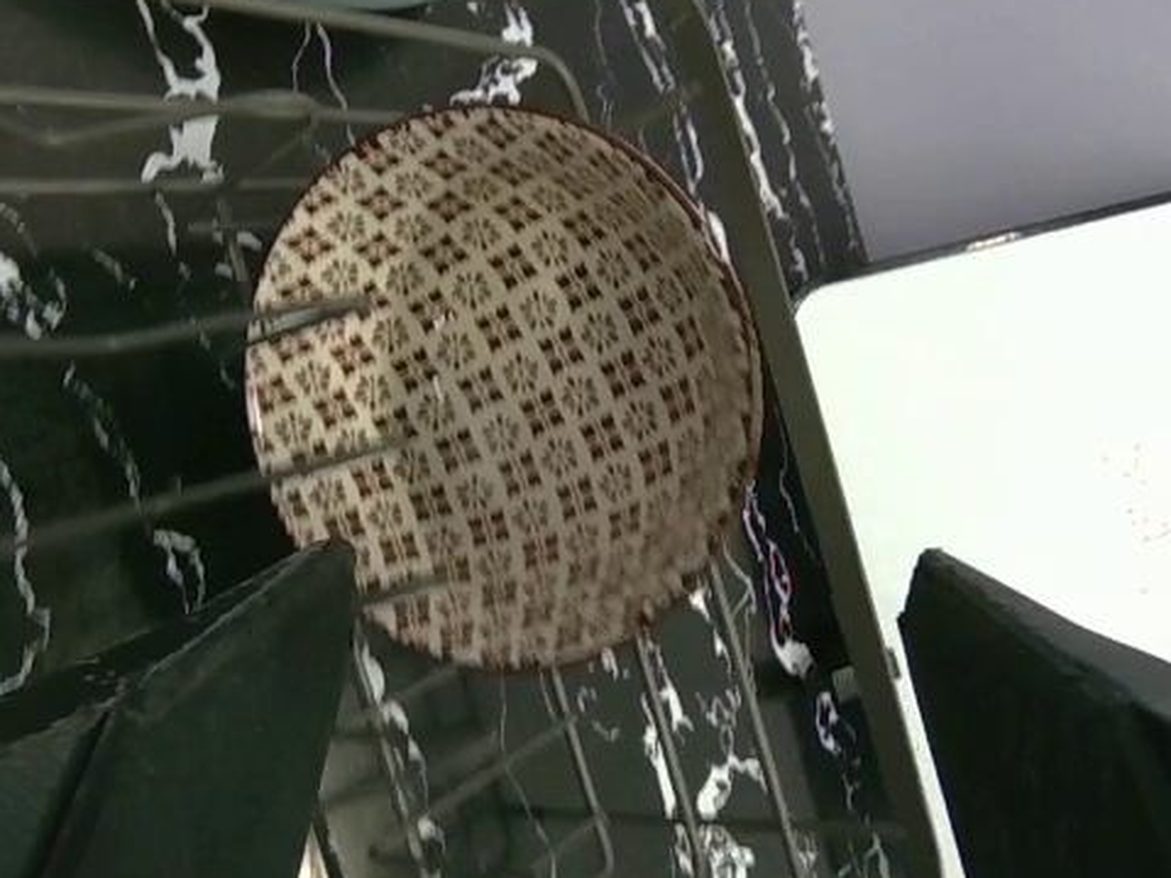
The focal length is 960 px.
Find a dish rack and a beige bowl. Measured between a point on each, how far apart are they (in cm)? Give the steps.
Dish rack: at (6, 108), depth ~ 21.5 cm
Beige bowl: at (556, 338), depth ~ 22.6 cm
Offset in the image plane ~ 13.5 cm
Depth offset = 22.6 - 21.5 = 1.1 cm
Distance = sqrt(offset in the image plane**2 + depth offset**2) = sqrt(13.5**2 + 1.1**2) = 13.5 cm
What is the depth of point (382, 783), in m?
0.257
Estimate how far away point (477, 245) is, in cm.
22.6
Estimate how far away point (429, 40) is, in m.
0.311
